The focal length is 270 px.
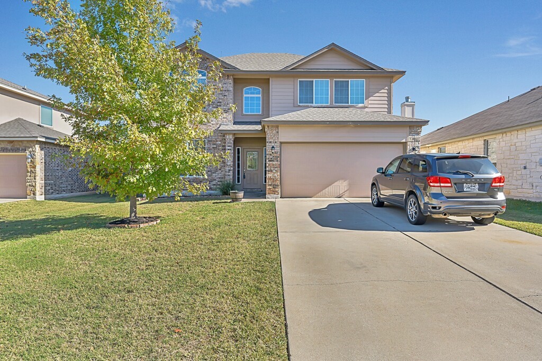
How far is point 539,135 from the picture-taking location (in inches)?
438

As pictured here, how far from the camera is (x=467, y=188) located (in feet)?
19.7

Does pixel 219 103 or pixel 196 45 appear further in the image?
pixel 219 103

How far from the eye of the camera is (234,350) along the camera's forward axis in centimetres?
233

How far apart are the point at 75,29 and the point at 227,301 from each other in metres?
7.18

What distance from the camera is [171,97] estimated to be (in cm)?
706

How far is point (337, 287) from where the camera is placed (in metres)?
3.52

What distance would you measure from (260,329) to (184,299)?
1.07 metres

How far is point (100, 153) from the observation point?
621cm

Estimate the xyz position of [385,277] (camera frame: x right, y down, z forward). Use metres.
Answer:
(1.58, 1.34, 3.78)

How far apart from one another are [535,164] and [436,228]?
8.57 meters

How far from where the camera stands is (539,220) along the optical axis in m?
7.25

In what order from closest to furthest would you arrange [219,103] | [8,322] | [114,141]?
[8,322]
[114,141]
[219,103]

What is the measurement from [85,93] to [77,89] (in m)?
0.18

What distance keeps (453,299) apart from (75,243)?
6.52m

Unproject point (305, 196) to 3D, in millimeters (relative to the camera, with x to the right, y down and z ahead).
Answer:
(1480, 688, 11867)

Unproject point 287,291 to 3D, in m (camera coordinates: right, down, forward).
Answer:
(0.20, 1.38, 3.41)

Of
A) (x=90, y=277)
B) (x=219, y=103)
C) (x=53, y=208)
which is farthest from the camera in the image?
(x=219, y=103)

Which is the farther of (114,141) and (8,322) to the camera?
(114,141)

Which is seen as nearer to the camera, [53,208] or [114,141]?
[114,141]

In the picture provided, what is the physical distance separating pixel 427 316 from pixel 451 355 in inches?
22.7

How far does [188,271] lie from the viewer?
401cm

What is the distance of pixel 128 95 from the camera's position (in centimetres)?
654
